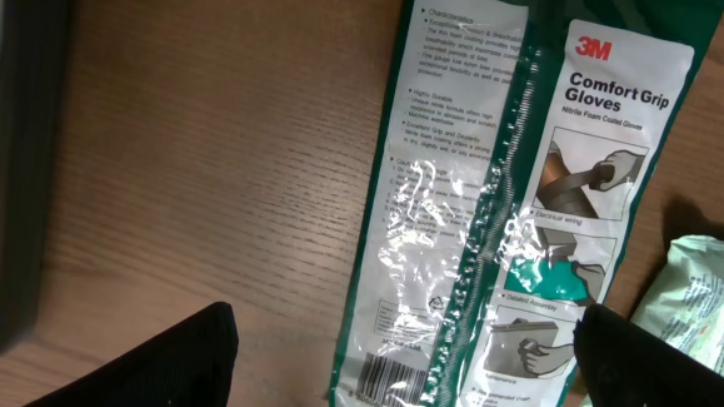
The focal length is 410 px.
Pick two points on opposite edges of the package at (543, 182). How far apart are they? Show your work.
True size ≈ 13.0 cm
Opposite edges: (377, 150), (638, 201)
Size in the image = √((638 - 377)² + (201 - 150)²) = 266 px
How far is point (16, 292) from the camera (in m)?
0.218
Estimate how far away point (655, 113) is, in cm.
18.6
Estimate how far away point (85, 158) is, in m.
0.218
